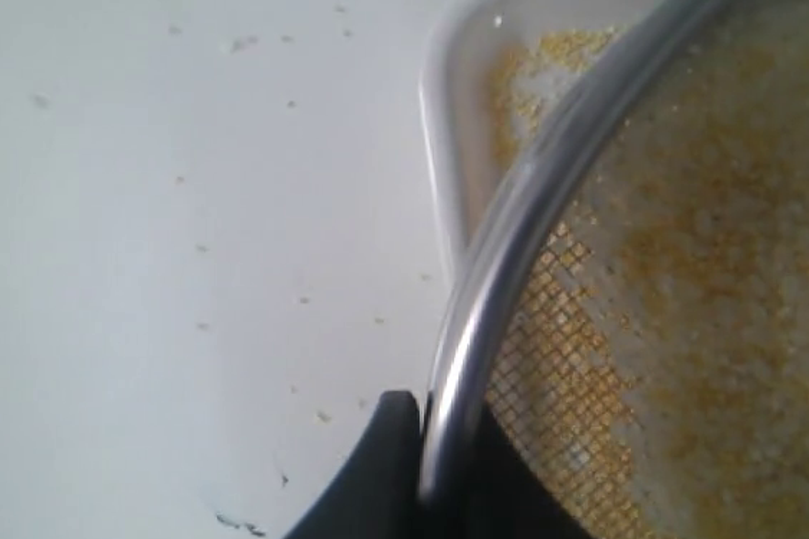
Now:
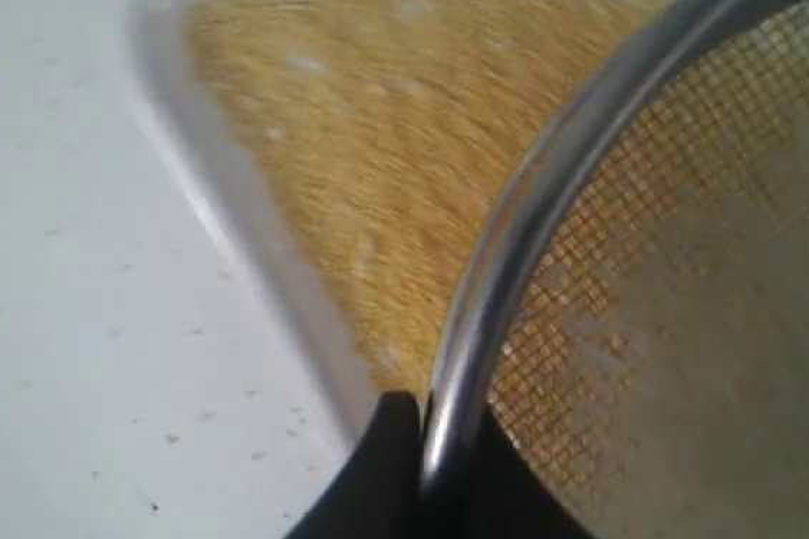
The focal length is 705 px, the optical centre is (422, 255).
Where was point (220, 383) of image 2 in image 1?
[381, 375]
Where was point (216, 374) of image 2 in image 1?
[379, 366]
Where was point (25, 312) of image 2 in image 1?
[222, 257]
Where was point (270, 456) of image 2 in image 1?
hidden
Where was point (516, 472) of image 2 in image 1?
on the gripper
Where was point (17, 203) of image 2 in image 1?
[246, 152]
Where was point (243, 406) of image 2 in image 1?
hidden
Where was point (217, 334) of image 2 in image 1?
[392, 327]
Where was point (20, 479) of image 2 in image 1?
[168, 418]
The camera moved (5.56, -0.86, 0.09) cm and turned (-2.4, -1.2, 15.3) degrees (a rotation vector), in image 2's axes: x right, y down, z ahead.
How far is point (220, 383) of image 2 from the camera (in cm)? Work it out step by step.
In image 1: (381, 375)
Lens distortion: small
Corrected for the turn = (381, 375) rotated by (2.4, 1.2, -15.3) degrees = (425, 350)
Disparity in x = 425 - 220 = 205 px
Pixels from centre = 425 - 422 = 3 px
Depth = (focal length * move right - pixels from centre * move ahead) / disparity = (705 * 5.56 - 3 * 0.09) / 205 = (3919.8 - 0.27) / 205 = 3919.53 / 205 = 19.1 cm
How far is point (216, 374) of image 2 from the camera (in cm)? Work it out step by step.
In image 1: (379, 366)
Lens distortion: small
Corrected for the turn = (379, 366) rotated by (2.4, 1.2, -15.3) degrees = (421, 342)
Disparity in x = 421 - 216 = 205 px
Pixels from centre = 421 - 422 = -1 px
Depth = (focal length * move right - pixels from centre * move ahead) / disparity = (705 * 5.56 - (-1) * 0.09) / 205 = (3919.8 - (-0.09)) / 205 = 3919.89 / 205 = 19.1 cm
